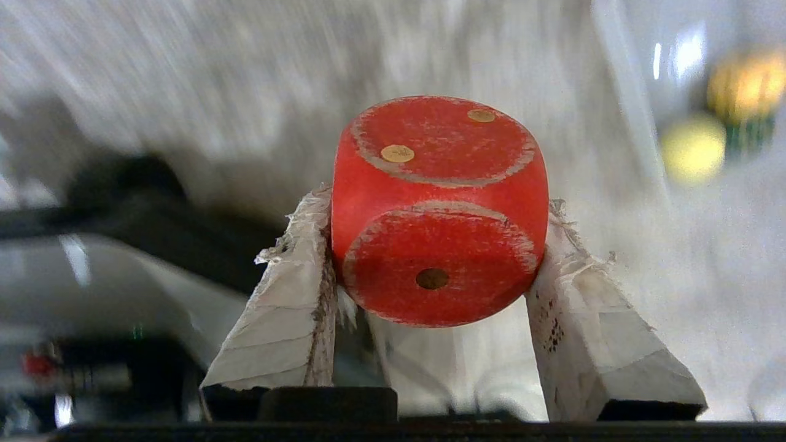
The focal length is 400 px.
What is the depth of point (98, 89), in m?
0.48
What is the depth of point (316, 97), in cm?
48.0
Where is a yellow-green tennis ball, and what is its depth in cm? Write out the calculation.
Position in the image: (694, 139)
Edges: (686, 119), (704, 180)
Apparent span = √((704 - 686)² + (180 - 119)²) = 64 px
Physical span ≈ 8.0 cm
Depth = focal length × physical span / apparent span = 400 × 8.0 / 64 = 50.0 cm
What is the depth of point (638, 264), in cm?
58.9
